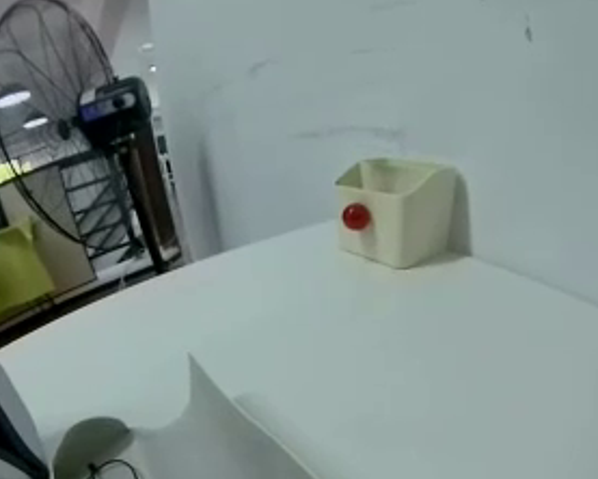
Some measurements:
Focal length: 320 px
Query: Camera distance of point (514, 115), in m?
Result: About 0.317 m from the camera.
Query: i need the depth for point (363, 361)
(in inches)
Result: I'd estimate 9.1 in.
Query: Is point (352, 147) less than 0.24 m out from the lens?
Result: no
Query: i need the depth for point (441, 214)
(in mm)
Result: That's 388 mm.
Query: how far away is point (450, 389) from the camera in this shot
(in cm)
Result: I'd estimate 18.9 cm.
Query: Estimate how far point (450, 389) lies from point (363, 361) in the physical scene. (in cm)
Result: About 6.9 cm, straight-line.
